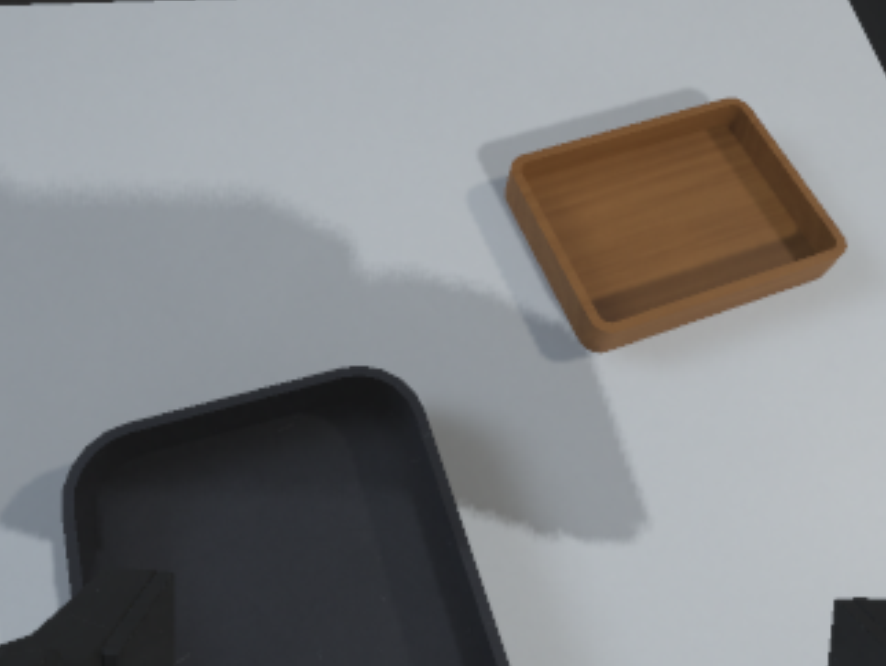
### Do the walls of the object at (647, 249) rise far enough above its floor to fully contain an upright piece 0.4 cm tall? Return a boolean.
true

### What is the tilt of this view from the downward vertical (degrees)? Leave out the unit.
27

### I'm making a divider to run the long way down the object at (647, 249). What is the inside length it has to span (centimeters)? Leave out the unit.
6.1

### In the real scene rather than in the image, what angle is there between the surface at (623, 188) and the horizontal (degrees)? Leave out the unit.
0

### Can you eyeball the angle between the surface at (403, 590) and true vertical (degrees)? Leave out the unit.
90

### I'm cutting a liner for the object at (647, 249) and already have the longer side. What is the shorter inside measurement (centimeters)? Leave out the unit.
4.5

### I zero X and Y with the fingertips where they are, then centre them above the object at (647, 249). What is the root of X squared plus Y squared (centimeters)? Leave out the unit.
11.3

